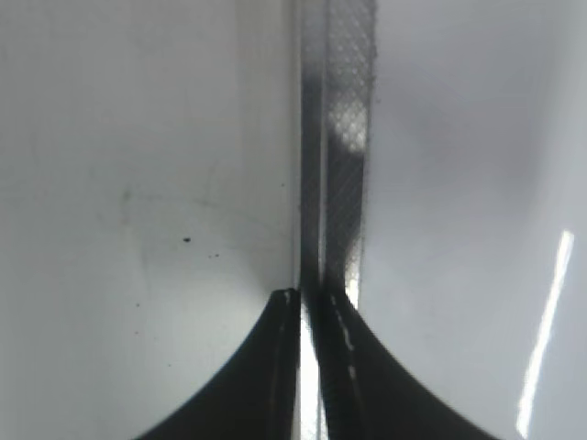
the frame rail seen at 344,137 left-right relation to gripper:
right
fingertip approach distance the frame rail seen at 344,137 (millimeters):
9
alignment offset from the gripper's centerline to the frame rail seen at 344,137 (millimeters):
10 to the right, then 48 up
